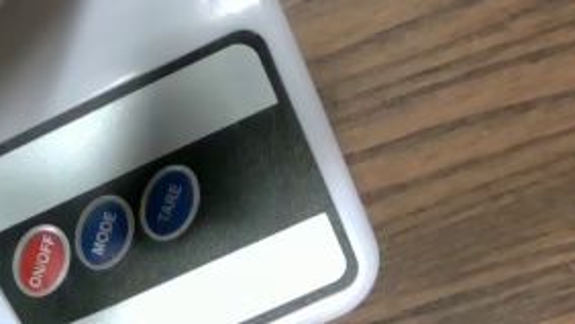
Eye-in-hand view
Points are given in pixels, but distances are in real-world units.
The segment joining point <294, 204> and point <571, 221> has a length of 7 cm.
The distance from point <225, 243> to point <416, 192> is 5 cm.
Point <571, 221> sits 16 cm from the camera.
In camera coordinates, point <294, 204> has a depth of 13 cm.
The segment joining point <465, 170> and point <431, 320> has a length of 4 cm.
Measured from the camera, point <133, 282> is 13 cm away.
